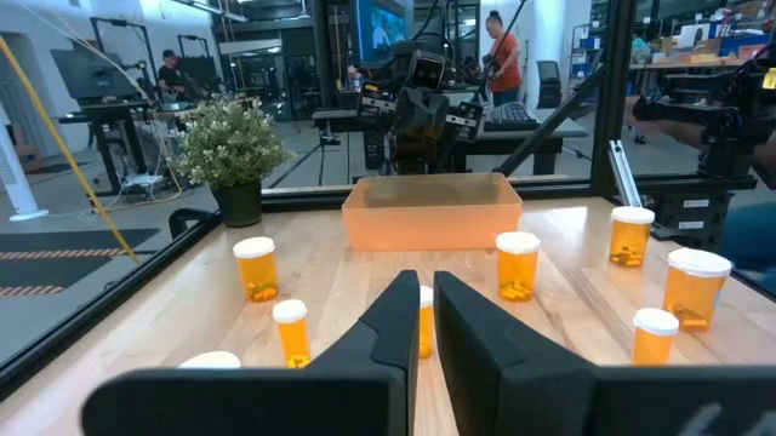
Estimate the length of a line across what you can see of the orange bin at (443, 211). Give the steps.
True size: about 23.8 cm
Edges: (343, 213), (520, 210)
Size in pixels = sqrt((520 - 343)^2 + (213 - 210)^2) = 177 px
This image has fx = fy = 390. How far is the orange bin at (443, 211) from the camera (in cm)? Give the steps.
Depth = focal length * true size / size in pixels = 390 * 23.8 / 177 = 52.4 cm
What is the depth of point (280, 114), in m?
4.51
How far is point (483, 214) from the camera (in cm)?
52.3
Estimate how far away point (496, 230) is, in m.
0.53
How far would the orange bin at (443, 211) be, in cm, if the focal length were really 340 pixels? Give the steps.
Depth = focal length * true size / size in pixels = 340 * 23.8 / 177 = 45.7 cm
